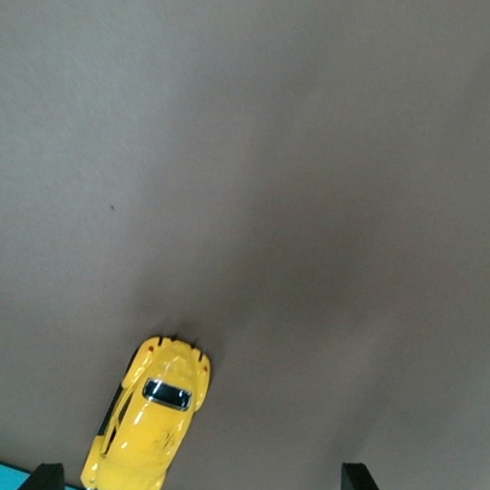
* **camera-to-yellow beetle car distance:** 24.6cm
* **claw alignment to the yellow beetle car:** left: 2.6cm, up: 0.7cm
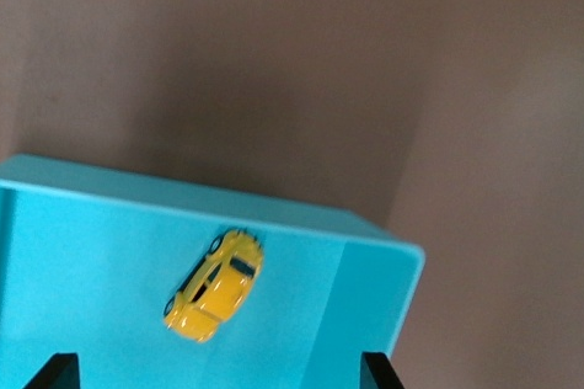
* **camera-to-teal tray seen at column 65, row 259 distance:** 39.1cm
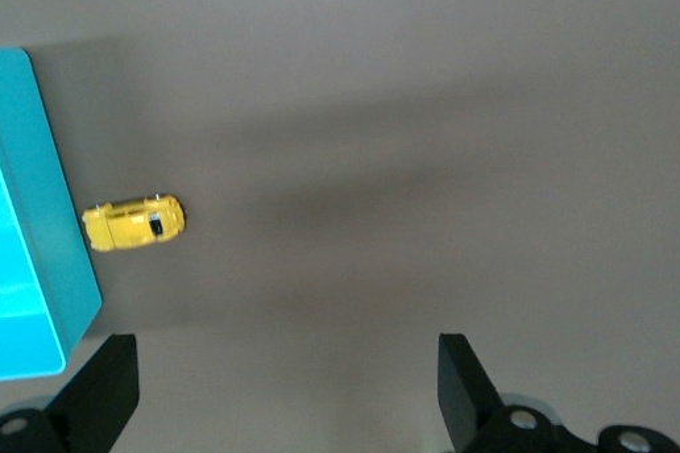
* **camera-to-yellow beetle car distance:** 53.2cm
